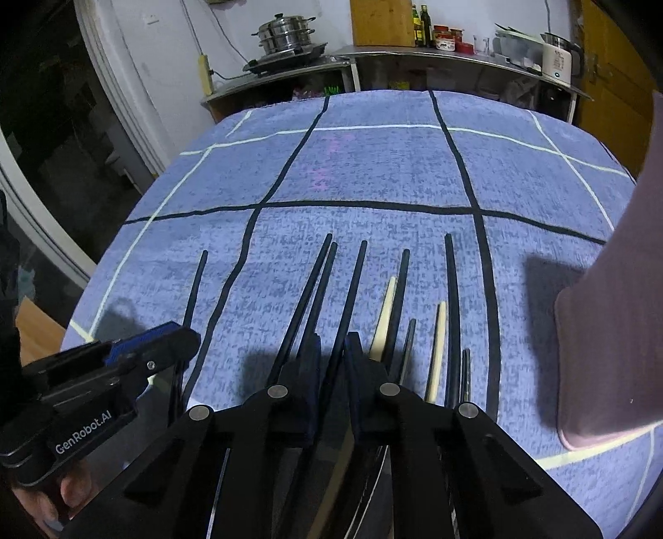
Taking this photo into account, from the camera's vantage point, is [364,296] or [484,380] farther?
[364,296]

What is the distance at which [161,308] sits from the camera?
16.4 centimetres

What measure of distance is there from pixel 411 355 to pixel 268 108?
455 mm

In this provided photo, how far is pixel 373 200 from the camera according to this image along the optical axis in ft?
0.59

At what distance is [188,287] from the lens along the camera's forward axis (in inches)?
6.70

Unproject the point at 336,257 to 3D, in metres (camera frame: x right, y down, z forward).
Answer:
(0.004, -0.014, 0.158)

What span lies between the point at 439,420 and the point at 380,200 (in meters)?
0.15

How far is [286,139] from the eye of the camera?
0.904 ft

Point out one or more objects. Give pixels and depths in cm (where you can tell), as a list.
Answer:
- wooden board (381, 20)
- black chopstick (352, 285): 14.4 cm
- pink utensil holder (613, 311)

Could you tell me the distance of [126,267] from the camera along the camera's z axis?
8.07 inches

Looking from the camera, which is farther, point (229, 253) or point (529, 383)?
point (229, 253)

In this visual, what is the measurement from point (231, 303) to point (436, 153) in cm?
21.6

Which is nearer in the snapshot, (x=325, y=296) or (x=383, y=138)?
(x=325, y=296)

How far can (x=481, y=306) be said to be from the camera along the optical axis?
4.73 inches

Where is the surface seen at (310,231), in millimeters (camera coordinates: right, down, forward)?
(-13, -33, 174)

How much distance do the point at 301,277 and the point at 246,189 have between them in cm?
12.6

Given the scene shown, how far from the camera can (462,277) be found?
13.2cm

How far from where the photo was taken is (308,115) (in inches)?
12.28
